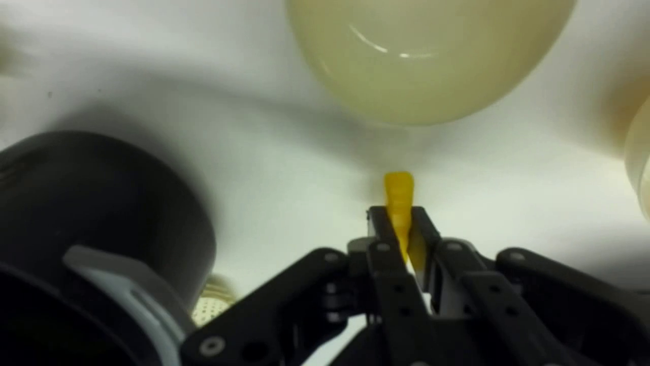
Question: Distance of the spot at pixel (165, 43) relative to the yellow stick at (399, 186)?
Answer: 11.5 cm

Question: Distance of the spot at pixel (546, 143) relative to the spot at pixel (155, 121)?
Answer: 17.8 cm

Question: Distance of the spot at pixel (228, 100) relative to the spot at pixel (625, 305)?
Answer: 15.4 cm

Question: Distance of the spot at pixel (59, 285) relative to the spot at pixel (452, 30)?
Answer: 14.7 cm

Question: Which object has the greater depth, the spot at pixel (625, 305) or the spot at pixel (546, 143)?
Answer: The spot at pixel (546, 143)

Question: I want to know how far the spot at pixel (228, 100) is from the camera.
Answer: 16.4 cm

